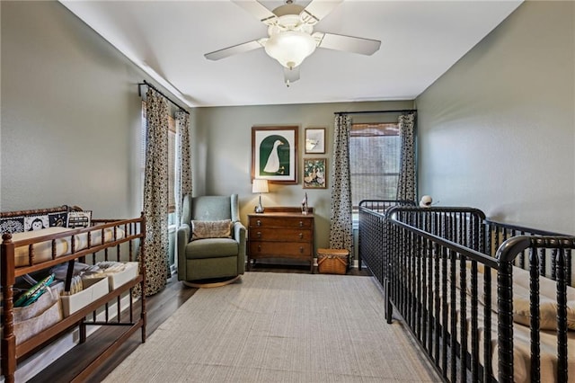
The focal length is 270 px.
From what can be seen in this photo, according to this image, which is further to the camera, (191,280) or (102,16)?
(191,280)

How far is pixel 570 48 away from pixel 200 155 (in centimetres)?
415

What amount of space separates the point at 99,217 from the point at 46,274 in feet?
2.46

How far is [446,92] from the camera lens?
3.09 metres

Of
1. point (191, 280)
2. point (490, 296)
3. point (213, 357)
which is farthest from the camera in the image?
point (191, 280)

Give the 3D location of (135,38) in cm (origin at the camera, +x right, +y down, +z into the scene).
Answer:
(-132, -133, 234)

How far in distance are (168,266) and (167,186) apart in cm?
99

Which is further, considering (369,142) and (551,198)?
(369,142)

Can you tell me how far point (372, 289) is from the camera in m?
3.07

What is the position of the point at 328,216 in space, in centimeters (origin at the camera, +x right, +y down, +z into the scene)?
(64, 38, 420)

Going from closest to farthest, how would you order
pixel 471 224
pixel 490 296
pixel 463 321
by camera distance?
pixel 490 296 → pixel 463 321 → pixel 471 224

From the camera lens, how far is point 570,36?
1.65 m

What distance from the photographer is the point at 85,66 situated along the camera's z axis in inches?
85.6

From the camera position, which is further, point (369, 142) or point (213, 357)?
point (369, 142)

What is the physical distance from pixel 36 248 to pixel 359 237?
3485 millimetres

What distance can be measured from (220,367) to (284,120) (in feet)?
11.1

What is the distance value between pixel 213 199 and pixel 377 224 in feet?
7.39

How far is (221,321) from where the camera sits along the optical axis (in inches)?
92.0

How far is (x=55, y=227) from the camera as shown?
5.64 ft

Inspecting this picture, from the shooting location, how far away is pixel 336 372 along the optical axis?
5.57ft

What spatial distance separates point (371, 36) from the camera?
2.32 metres

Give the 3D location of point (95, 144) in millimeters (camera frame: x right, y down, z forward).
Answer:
(-1623, -399, 2285)

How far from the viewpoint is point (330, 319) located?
2369 mm
